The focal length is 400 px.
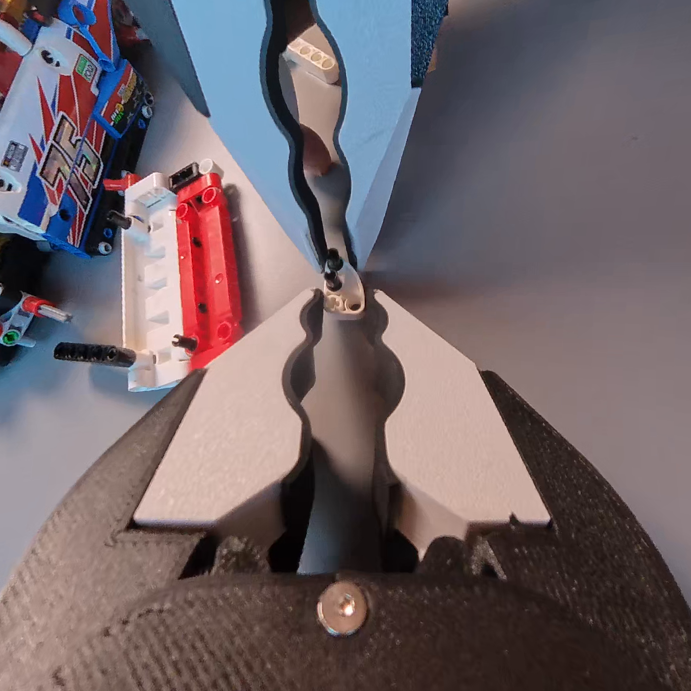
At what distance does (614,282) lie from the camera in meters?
0.138

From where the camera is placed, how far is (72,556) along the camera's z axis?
2.37 inches

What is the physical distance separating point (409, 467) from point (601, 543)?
0.030m

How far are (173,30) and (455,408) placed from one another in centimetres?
12.3

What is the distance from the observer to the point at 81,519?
0.065 meters

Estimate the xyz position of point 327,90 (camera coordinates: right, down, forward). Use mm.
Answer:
(-8, -123, 190)

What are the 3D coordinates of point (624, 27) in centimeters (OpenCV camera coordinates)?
(11.5, -13.2, 16.1)

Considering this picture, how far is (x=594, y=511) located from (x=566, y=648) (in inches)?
0.99

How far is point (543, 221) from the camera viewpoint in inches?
5.87

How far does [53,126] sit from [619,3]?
247 millimetres

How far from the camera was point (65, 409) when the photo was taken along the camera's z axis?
17.6 centimetres

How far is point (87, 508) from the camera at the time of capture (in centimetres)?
6.6

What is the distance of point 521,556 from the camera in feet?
0.199

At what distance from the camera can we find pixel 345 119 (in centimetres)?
11.6

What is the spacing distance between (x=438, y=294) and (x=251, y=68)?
0.094 metres

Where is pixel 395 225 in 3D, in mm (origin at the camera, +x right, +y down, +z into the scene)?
(21, -49, 163)

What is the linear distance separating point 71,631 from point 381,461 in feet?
0.163

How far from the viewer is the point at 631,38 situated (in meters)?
0.160
